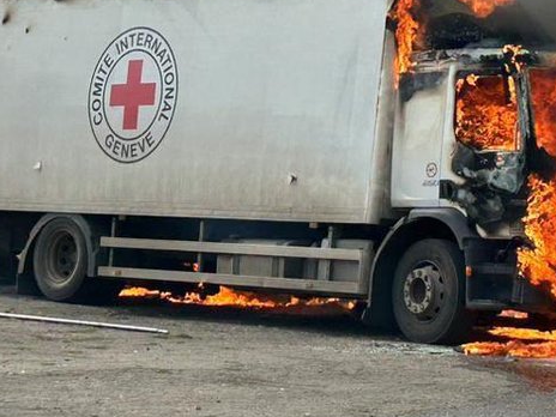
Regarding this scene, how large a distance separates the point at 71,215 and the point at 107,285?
3.36ft

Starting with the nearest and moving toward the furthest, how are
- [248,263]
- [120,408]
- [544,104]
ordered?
1. [120,408]
2. [544,104]
3. [248,263]

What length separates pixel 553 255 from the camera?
43.7 ft

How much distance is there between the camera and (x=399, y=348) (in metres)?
13.8

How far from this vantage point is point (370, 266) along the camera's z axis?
1484cm

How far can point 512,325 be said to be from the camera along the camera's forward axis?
14203 millimetres

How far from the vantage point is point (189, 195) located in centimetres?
1657

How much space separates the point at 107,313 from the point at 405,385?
7022 millimetres

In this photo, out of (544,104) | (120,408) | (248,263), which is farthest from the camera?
(248,263)

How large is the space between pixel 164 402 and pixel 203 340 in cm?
454

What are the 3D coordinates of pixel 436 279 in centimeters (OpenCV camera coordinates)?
(157, 71, 1416)

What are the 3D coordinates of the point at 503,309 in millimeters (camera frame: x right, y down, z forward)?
(2123, 954, 13472)

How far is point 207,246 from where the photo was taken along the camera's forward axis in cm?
1637

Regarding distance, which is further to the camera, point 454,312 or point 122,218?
point 122,218

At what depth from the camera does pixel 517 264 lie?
1333 centimetres

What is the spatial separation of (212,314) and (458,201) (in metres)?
4.99

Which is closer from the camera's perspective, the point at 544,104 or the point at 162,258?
the point at 544,104

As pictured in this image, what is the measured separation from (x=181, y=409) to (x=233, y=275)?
6855mm

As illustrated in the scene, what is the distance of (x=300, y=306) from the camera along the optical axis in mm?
19223

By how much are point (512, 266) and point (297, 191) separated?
3.01 meters

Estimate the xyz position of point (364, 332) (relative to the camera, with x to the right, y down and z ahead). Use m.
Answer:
(0.96, 1.38, 15.85)

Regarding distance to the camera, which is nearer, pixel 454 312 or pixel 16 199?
pixel 454 312

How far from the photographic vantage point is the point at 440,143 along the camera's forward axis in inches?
560
